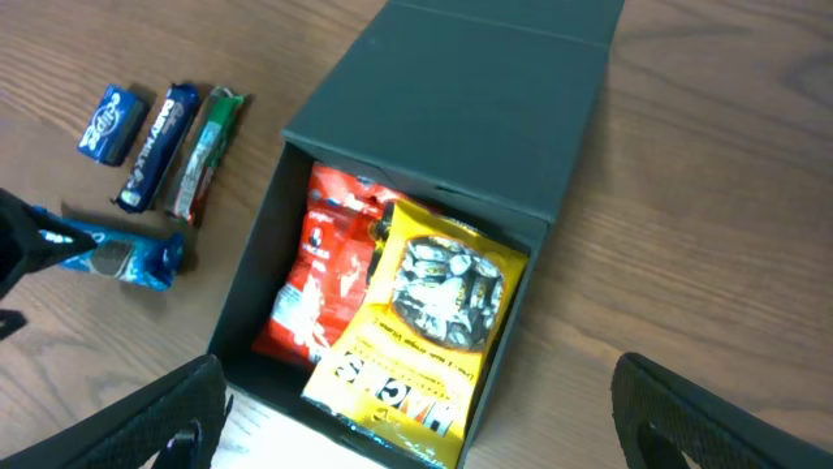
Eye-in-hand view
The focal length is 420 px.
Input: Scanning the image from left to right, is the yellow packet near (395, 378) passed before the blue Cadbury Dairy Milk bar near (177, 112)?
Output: no
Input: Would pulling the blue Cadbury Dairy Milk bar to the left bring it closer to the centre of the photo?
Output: no
